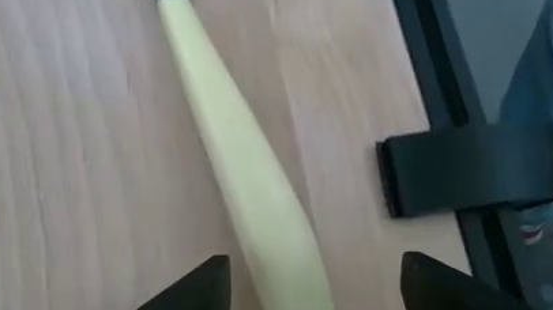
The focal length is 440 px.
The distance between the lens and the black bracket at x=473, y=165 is 135 millimeters.
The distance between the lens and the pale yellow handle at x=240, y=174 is 128 millimeters.
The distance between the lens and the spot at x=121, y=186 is 130 millimeters.
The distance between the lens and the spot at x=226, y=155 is 130 millimeters.
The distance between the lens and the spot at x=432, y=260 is 99 millimeters.
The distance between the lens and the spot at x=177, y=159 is 134 millimeters.
